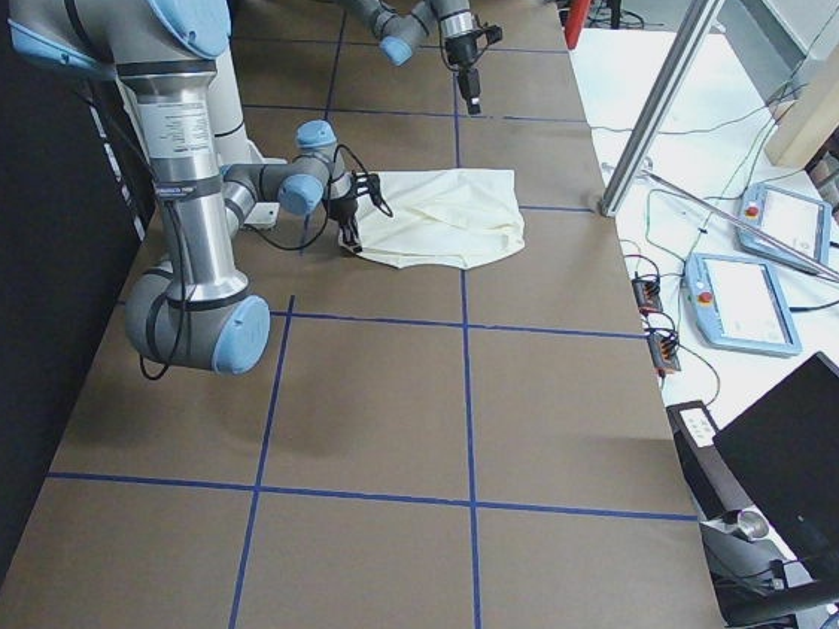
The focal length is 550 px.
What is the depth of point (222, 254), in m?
0.746
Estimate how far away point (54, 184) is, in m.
1.048
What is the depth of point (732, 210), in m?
1.591
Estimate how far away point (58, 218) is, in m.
1.074
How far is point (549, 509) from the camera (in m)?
1.002
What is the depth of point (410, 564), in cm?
94.9
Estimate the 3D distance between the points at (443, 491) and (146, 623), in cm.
54.6
